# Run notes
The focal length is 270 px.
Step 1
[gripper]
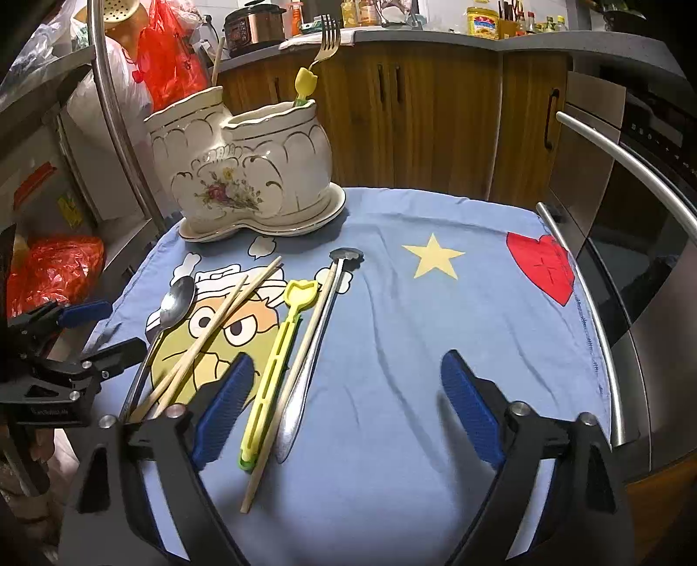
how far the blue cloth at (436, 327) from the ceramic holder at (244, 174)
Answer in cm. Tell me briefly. Estimated: 18.0cm.
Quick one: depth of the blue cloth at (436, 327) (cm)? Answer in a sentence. It's roughly 16.5cm from the lens.
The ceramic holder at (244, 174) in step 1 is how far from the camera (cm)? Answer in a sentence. I'd say 18.7cm.
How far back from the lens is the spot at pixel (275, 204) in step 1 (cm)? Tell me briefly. About 20.6cm.
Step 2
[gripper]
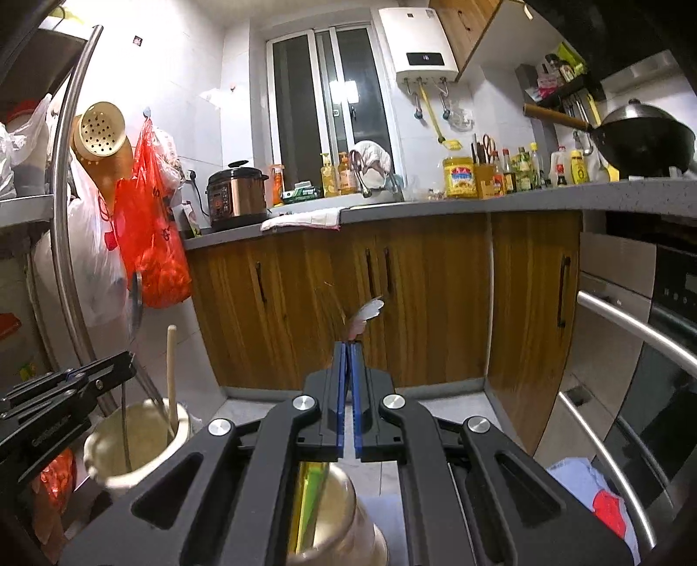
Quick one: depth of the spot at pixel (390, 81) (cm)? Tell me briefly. Around 121.0cm.
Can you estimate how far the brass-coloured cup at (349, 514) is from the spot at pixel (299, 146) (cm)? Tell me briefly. Around 174.3cm, point to point.
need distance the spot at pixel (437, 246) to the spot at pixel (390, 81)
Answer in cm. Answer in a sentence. It comes to 111.3cm.
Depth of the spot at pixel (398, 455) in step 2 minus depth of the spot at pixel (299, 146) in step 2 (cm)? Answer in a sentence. That's about -143.9cm.
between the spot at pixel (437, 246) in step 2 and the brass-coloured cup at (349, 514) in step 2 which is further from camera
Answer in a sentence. That would be the spot at pixel (437, 246) in step 2.
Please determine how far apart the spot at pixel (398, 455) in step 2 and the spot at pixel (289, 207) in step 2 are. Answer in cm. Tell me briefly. 149.4cm or so.
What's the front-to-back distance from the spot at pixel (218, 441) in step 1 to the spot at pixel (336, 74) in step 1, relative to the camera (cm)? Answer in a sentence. The spot at pixel (336, 74) in step 1 sits 68.6cm further back.
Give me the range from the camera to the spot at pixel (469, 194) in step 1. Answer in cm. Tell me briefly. Estimated at 101.0cm.
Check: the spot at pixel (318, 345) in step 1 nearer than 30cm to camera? Yes
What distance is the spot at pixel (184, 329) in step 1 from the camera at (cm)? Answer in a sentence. The depth is 18.6cm.
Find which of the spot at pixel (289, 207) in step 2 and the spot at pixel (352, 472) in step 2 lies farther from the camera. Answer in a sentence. The spot at pixel (289, 207) in step 2 is farther.
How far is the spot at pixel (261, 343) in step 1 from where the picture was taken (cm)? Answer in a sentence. The depth is 17.3cm.
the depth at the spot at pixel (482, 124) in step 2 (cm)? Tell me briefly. Estimated at 111.3cm.
